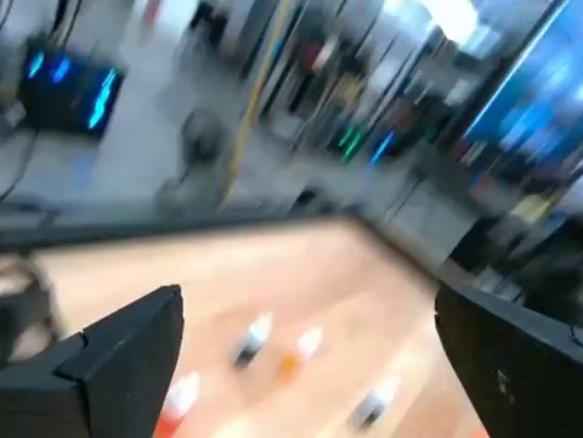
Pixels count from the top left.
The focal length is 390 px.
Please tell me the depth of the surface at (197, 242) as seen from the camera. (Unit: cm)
about 47.9 centimeters
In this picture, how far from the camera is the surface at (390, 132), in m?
about 3.762 meters
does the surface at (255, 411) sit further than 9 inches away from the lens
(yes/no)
yes
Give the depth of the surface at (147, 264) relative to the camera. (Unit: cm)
about 39.8 centimeters
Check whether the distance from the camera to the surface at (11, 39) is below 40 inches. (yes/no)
no
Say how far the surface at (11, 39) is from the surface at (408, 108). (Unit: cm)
about 312.5 centimeters
